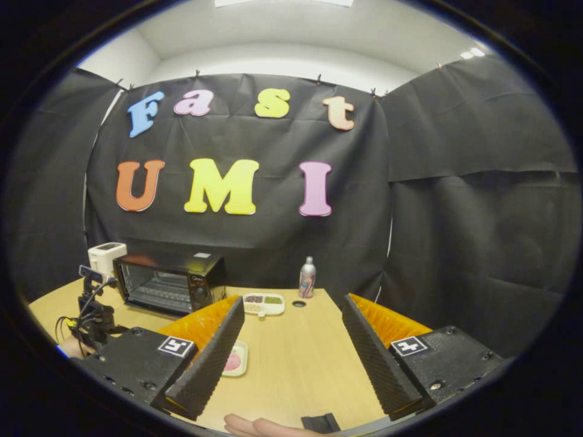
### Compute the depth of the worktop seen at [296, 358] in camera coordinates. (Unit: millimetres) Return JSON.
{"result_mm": 364}

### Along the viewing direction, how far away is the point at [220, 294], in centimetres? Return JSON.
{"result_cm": 58.1}

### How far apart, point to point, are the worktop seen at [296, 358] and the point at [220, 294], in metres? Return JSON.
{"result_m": 0.345}

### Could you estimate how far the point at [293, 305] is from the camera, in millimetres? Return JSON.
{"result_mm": 678}

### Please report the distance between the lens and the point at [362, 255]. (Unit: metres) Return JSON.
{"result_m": 0.993}

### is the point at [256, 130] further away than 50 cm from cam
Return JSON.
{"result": true}

